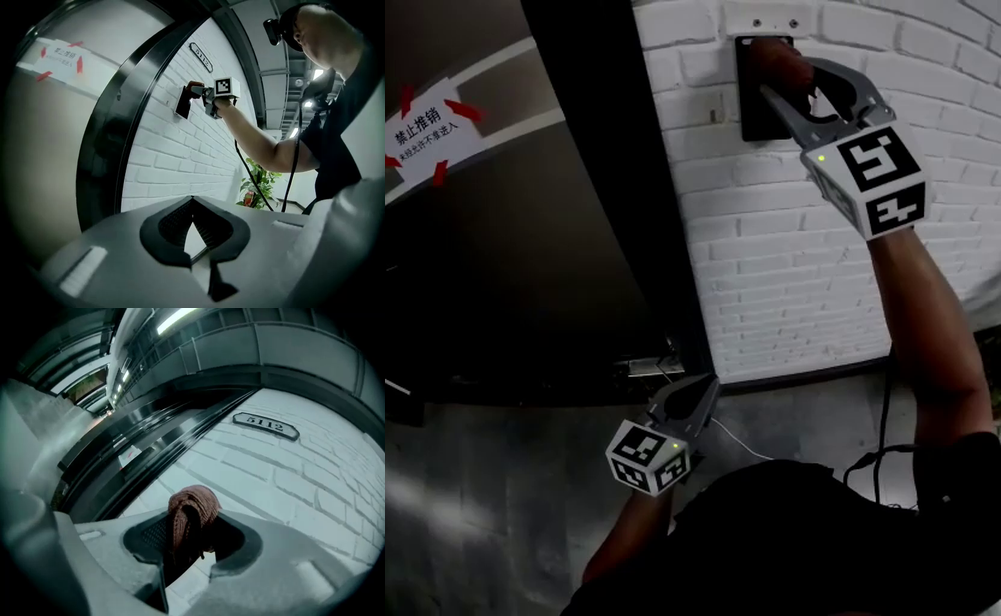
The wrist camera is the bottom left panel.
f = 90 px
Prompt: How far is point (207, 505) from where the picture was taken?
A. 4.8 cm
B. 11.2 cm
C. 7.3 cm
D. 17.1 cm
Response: C

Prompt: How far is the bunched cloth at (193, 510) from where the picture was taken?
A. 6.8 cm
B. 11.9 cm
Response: A

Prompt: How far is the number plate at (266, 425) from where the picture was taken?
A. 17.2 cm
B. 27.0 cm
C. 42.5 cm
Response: B

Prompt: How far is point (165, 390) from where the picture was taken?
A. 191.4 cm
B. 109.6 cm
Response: A

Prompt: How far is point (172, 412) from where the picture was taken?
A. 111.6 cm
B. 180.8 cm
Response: A

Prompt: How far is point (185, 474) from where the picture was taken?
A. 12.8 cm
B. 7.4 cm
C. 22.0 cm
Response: C

